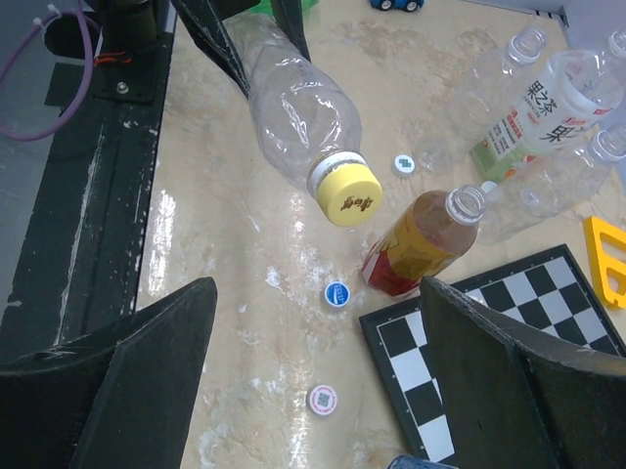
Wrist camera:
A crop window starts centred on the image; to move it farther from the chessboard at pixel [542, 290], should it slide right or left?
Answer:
left
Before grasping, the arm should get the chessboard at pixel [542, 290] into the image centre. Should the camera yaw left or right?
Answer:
right
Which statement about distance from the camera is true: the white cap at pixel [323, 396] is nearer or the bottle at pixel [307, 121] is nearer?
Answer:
the bottle is nearer
